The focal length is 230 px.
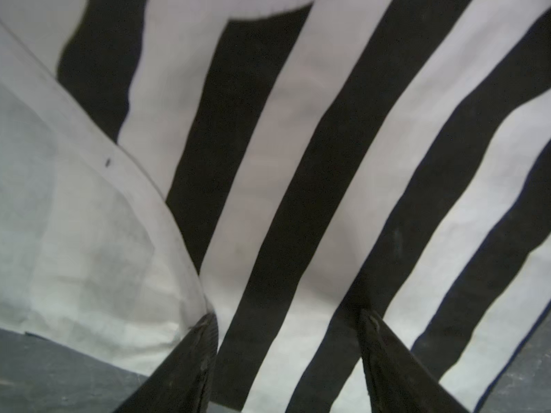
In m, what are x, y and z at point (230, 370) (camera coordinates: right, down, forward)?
(-0.020, 0.070, 0.109)

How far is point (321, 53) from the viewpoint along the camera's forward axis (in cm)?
7.6

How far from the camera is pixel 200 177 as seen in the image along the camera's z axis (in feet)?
0.29

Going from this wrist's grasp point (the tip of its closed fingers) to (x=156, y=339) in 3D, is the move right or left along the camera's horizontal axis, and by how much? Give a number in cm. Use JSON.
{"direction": "left", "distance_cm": 5.8}

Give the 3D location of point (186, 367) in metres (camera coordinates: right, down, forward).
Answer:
(-0.028, 0.048, 0.077)

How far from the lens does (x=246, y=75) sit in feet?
0.26

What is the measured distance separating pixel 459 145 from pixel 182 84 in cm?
10.1

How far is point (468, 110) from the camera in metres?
0.08

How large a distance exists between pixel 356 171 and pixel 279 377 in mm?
95

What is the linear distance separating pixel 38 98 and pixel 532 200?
0.19 meters

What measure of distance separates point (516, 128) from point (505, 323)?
81 millimetres

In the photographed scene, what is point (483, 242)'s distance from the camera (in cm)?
9.0

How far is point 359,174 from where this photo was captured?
0.09m

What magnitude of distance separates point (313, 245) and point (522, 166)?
83mm

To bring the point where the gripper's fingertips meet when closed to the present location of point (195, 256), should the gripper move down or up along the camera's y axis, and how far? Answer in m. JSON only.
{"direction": "up", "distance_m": 0.030}

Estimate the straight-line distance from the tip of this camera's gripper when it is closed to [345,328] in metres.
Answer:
0.03

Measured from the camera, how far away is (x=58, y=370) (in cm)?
11.2

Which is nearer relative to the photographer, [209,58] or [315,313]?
[209,58]

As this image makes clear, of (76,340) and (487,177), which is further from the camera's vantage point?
(76,340)

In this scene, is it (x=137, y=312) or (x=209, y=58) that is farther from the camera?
(x=137, y=312)

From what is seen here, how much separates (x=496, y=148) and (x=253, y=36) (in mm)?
94

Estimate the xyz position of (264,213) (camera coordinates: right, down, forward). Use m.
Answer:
(-0.004, 0.003, 0.092)

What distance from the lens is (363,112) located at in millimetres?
80

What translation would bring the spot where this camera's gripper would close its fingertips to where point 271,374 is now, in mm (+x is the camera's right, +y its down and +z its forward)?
(-7, 25, 14)

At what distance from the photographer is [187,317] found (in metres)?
0.10
